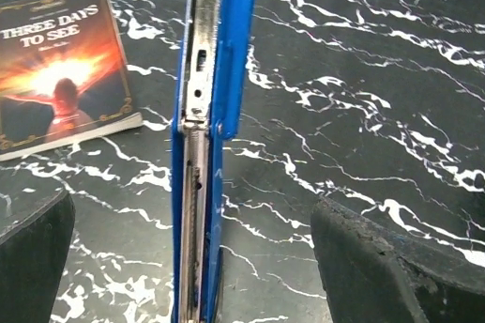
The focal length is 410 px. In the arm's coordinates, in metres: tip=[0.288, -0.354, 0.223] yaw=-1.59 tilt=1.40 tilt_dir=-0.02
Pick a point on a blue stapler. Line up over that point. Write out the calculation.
Blue stapler: at (195, 194)
Going straight down, the gripper lands at: (189, 258)
Gap right in the image ≈ 0.003 m
Gap up in the image ≈ 0.025 m
Image right, in the arm's axes = (cos(yaw), sin(yaw)) = (cos(-1.59), sin(-1.59)) = (-0.019, -1.000)
Image up, in the arm's axes = (-sin(yaw), cos(yaw)) = (1.000, -0.019)
Move = gap right · image right + gap up · image up = 0.003 · (-0.019, -1.000) + 0.025 · (1.000, -0.019) = (0.025, -0.003) m
Target = tip + move = (0.288, -0.354) + (0.025, -0.003) = (0.313, -0.357) m
Distance to move = √(0.025² + (-0.003)²) = 0.025 m
Already lined up (within 0.02 m)? 0.025 ≥ 0.02, so no
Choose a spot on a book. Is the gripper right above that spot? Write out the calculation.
Book: at (60, 83)
Going straight down, the gripper lands at: (189, 258)
Gap right in the image ≈ -0.137 m
Gap up in the image ≈ 0.218 m
Image right, in the arm's axes = (cos(yaw), sin(yaw)) = (cos(-1.59), sin(-1.59)) = (-0.019, -1.000)
Image up, in the arm's axes = (-sin(yaw), cos(yaw)) = (1.000, -0.019)
Move = gap right · image right + gap up · image up = -0.137 · (-0.019, -1.000) + 0.218 · (1.000, -0.019) = (0.221, 0.133) m
Target = tip + move = (0.288, -0.354) + (0.221, 0.133) = (0.509, -0.221) m
Distance to move = √(0.221² + 0.133²) = 0.258 m
Lined up (within 0.02 m)? 0.258 ≥ 0.02, so no
